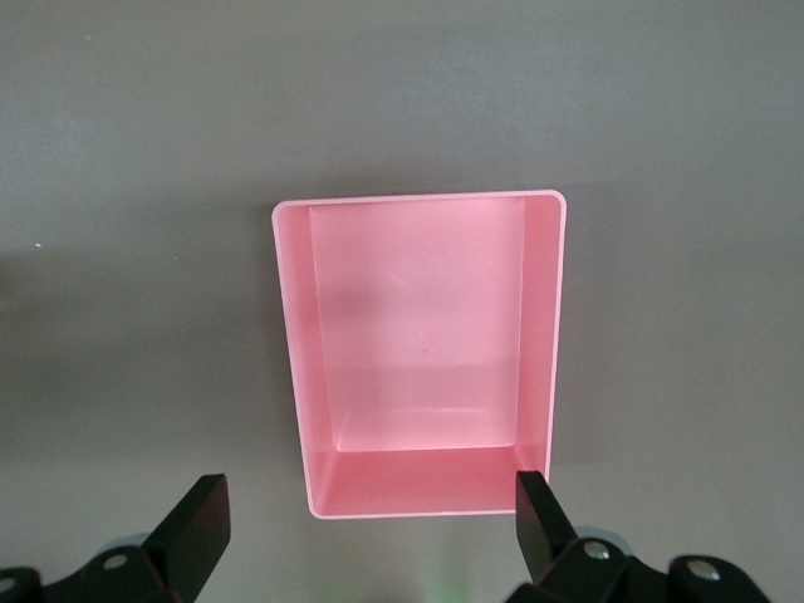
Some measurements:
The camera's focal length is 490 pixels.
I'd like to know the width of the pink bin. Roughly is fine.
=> approx. 25 centimeters
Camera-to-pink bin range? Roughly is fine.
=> approx. 52 centimeters
